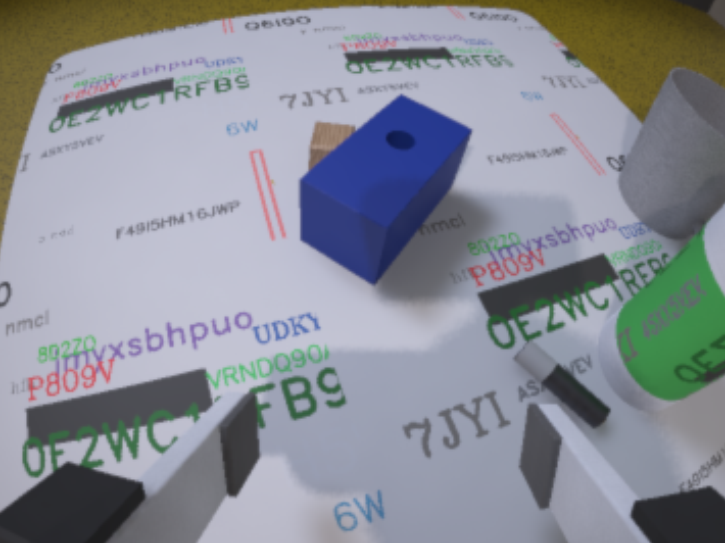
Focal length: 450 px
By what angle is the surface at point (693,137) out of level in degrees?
~87 degrees
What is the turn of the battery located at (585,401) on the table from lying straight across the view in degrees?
~46 degrees
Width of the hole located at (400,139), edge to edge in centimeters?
~1.2 centimeters
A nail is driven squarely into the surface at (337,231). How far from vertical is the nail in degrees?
~90 degrees
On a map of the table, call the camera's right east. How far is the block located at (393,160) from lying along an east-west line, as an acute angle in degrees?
~56 degrees
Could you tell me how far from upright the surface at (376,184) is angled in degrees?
~90 degrees
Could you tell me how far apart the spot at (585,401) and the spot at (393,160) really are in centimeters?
~11.9 centimeters
